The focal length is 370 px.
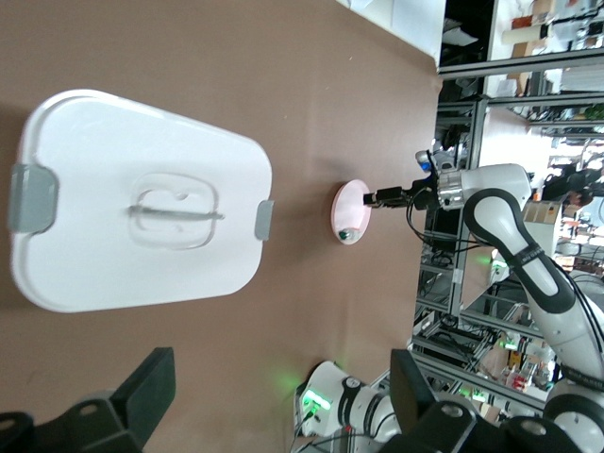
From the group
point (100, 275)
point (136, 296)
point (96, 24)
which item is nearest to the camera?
point (100, 275)

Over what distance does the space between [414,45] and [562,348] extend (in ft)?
3.213

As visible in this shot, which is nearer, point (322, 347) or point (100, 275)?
point (100, 275)

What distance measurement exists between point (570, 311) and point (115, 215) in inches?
27.31

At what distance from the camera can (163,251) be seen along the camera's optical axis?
1.513ft

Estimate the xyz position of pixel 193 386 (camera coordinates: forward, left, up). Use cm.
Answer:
(72.5, 22.1, -31.1)

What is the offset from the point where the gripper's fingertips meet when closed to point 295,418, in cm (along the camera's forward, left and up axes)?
(84.7, 1.5, -46.0)

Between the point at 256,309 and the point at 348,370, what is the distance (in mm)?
529

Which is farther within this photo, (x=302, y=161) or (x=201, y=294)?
(x=302, y=161)

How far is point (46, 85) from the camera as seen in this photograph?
465 mm

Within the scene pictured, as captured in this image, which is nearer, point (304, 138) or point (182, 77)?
point (182, 77)

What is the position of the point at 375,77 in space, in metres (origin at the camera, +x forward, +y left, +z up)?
(1.034, -0.199, 0.434)

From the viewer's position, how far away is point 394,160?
3.931 ft

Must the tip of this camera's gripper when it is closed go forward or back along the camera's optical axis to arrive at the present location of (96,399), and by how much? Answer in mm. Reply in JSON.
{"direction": "back", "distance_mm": 54}

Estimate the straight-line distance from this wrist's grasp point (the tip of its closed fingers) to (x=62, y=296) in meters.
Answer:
0.327

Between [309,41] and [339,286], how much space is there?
25.48 inches

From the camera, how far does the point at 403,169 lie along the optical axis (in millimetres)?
1256

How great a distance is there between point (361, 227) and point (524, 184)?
489 mm

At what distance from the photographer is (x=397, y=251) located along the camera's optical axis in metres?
1.333

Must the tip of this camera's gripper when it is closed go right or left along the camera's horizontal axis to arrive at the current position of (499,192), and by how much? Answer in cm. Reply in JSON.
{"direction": "right", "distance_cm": 34.7}

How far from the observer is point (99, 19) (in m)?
0.497

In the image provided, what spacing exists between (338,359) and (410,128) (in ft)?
2.618

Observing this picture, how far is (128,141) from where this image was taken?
15.97 inches

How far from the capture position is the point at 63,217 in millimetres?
370

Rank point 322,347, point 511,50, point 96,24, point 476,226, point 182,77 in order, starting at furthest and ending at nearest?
point 511,50, point 322,347, point 476,226, point 182,77, point 96,24

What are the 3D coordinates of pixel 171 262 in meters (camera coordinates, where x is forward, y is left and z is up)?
(0.472, 0.173, -0.042)

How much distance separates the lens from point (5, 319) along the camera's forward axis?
0.473 meters
